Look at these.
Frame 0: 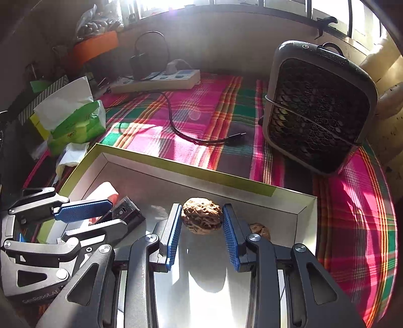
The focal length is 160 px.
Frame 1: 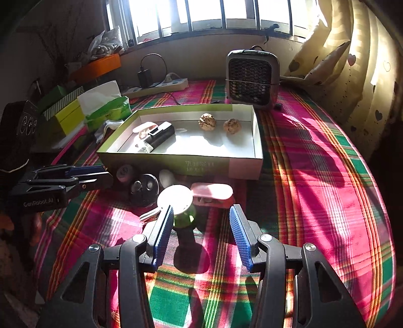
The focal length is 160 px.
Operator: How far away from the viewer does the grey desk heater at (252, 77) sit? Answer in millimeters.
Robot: In camera coordinates, the grey desk heater at (252, 77) has a depth of 263 millimetres.
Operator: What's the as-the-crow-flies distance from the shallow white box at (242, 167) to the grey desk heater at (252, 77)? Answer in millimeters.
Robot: As the crow flies, the shallow white box at (242, 167) to the grey desk heater at (252, 77) is 216 millimetres.
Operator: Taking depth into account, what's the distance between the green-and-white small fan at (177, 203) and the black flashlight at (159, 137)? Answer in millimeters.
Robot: The distance separating the green-and-white small fan at (177, 203) and the black flashlight at (159, 137) is roughly 144 millimetres.
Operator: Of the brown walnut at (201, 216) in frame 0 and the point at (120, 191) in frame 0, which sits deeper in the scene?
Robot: Of the brown walnut at (201, 216) in frame 0 and the point at (120, 191) in frame 0, the one sitting further away is the point at (120, 191) in frame 0.
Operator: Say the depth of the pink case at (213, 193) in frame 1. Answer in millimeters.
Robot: From the lens, the pink case at (213, 193) in frame 1 is about 152 millimetres away.
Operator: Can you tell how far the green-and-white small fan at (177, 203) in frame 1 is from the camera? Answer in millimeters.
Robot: Measured from the camera, the green-and-white small fan at (177, 203) in frame 1 is 139 millimetres away.
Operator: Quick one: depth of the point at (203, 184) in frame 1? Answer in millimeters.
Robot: Measured from the camera, the point at (203, 184) in frame 1 is 163 millimetres away.
